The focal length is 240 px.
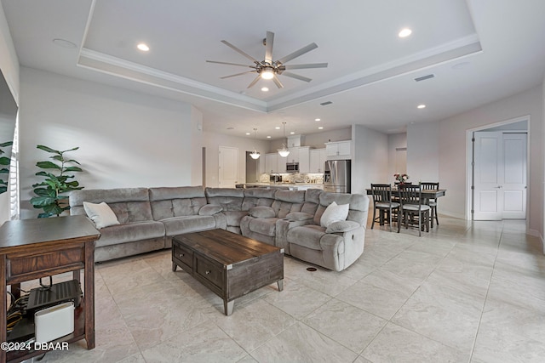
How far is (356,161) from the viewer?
7.60 m

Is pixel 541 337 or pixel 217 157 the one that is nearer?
pixel 541 337

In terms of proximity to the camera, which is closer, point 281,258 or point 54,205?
point 281,258

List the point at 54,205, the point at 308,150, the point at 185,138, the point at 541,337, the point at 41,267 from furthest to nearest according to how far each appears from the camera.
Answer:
1. the point at 308,150
2. the point at 185,138
3. the point at 54,205
4. the point at 541,337
5. the point at 41,267

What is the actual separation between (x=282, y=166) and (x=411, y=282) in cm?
734

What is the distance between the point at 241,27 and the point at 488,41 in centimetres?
302

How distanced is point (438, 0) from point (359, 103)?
2877 mm

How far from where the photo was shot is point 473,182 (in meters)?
6.42

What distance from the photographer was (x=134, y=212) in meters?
4.06

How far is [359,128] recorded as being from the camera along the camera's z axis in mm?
7723

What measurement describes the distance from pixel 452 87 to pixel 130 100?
6073mm

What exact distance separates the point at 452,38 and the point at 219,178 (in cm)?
752

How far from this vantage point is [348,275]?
2.94 meters

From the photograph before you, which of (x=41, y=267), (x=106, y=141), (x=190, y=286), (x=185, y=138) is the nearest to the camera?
(x=41, y=267)

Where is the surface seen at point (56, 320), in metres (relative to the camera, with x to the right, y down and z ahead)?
(-1.35, 0.87, 1.52)

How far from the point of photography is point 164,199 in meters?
4.48

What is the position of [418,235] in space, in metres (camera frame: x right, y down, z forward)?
(2.90, 1.06, 4.81)

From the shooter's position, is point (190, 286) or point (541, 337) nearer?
point (541, 337)

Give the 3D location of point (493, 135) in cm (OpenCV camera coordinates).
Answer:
(572, -119, 627)

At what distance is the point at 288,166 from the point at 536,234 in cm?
680

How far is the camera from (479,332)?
1.88 meters

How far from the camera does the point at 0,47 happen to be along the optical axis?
2334mm

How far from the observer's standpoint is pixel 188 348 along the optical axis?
1725mm
